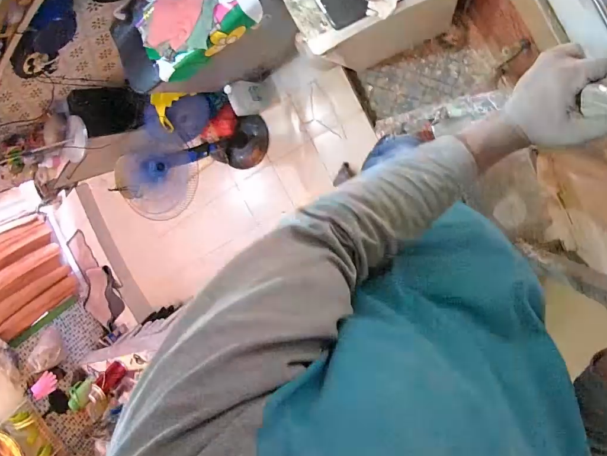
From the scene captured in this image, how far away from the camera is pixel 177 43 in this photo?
1.19 metres

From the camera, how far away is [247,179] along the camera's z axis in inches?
91.26

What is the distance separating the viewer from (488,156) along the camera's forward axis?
0.29 m

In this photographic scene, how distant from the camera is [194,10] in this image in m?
1.13

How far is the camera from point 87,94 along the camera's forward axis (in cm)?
152.0

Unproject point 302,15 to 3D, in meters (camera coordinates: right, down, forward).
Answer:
(-0.043, -0.704, 1.085)

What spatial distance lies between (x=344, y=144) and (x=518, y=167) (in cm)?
137.8

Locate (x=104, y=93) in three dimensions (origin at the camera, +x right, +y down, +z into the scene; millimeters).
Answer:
(-1060, -634, 1573)

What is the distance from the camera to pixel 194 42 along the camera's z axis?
3.859ft

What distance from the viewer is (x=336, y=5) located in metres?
1.02

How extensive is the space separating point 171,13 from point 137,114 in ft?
2.25

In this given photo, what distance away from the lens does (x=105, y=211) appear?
8.331 ft

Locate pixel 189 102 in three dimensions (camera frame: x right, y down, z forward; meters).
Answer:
(-0.625, -0.627, 1.767)

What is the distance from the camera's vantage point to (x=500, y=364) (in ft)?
0.78
